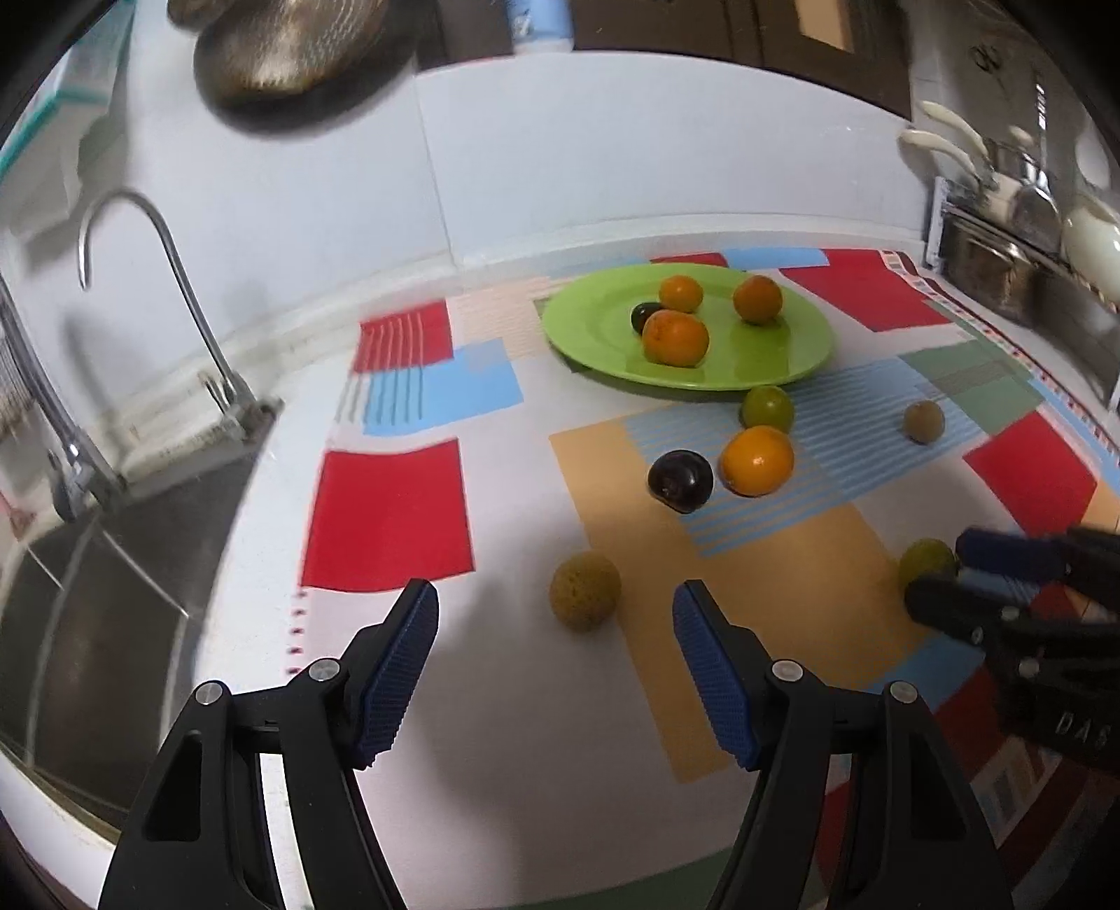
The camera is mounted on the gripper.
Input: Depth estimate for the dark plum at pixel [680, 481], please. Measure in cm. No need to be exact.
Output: 17 centimeters
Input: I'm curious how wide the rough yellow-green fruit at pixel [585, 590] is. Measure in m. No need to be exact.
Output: 0.03 meters
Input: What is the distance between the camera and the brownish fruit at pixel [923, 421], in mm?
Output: 178 millimeters
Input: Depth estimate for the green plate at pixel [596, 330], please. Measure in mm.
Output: 296 millimeters
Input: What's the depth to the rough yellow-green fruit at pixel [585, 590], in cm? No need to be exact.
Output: 14 centimeters
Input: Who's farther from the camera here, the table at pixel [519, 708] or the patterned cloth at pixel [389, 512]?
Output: the patterned cloth
